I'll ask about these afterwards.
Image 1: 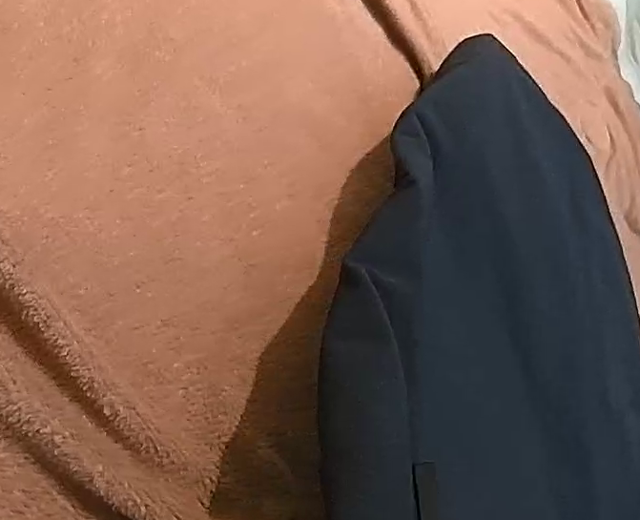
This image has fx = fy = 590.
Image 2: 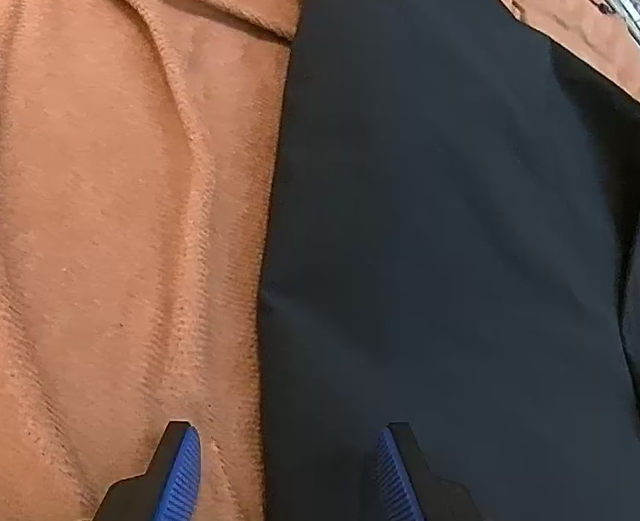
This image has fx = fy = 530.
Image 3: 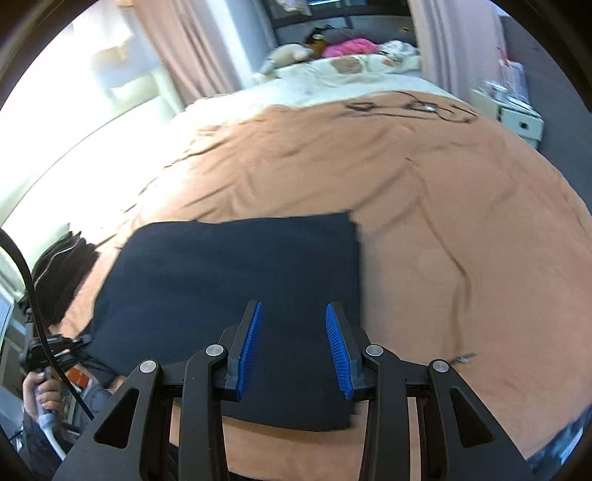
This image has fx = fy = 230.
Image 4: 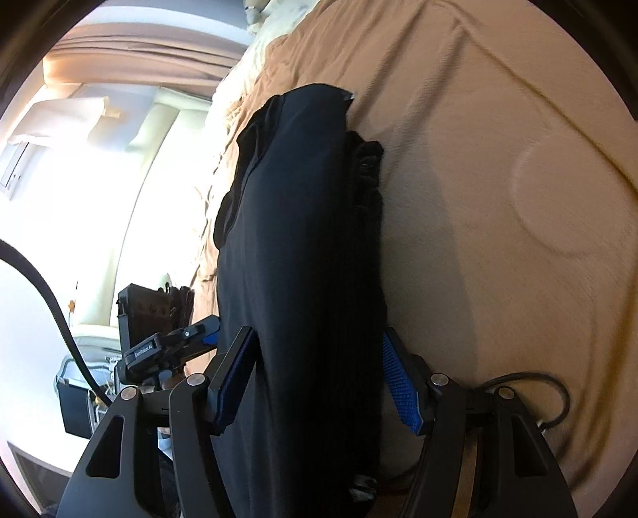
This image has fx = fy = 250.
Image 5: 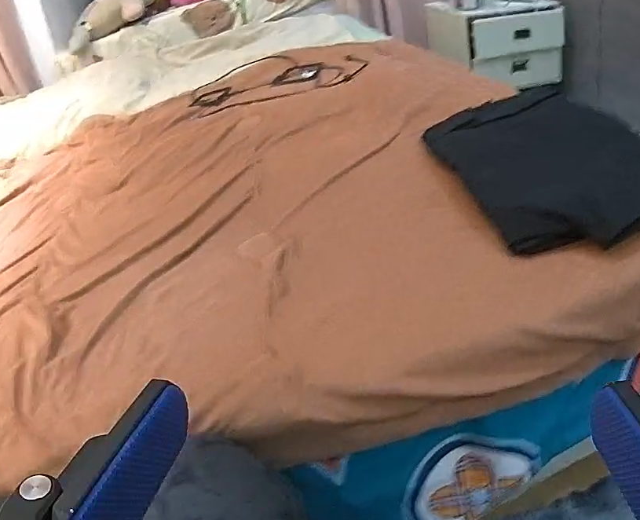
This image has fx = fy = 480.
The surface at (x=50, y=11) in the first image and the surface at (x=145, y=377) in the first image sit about 10.2 cm from each other.
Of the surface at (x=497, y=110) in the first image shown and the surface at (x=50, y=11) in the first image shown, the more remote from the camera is the surface at (x=497, y=110) in the first image shown.
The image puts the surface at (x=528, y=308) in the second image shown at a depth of 18.3 cm.
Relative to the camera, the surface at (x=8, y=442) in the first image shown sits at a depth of 10.0 cm.
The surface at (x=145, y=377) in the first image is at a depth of 12.9 cm.
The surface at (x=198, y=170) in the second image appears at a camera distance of 14.8 cm.
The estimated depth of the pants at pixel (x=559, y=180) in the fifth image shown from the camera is 46.8 cm.
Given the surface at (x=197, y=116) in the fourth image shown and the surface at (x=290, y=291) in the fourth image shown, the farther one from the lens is the surface at (x=197, y=116) in the fourth image shown.
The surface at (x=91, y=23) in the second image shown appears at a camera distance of 15.1 cm.
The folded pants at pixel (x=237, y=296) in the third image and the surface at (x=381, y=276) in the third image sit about 16.1 cm from each other.
